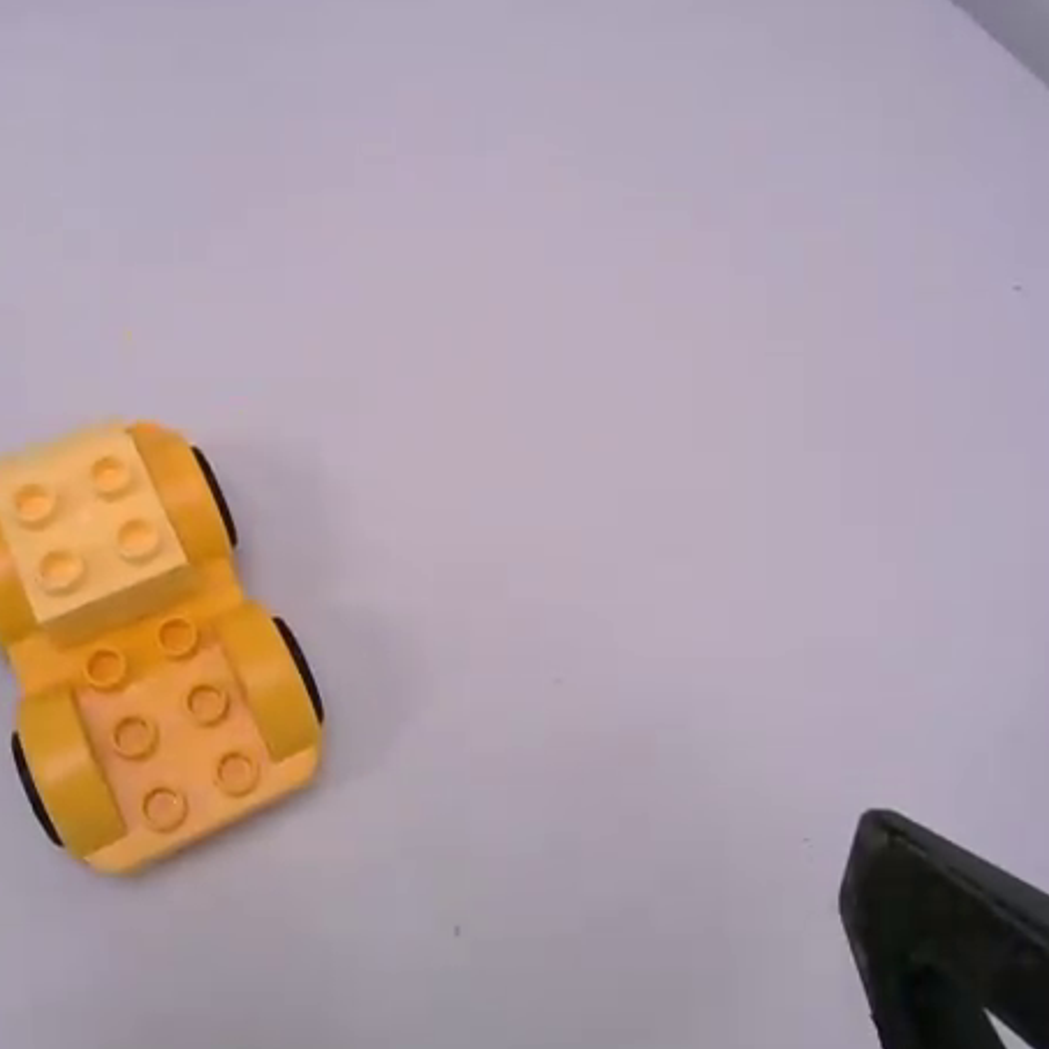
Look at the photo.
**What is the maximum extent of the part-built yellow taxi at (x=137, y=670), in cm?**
8.8 centimetres

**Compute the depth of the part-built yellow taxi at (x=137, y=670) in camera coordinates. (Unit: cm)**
19.2 centimetres

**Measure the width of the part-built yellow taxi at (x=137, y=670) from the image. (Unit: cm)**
5.1 centimetres

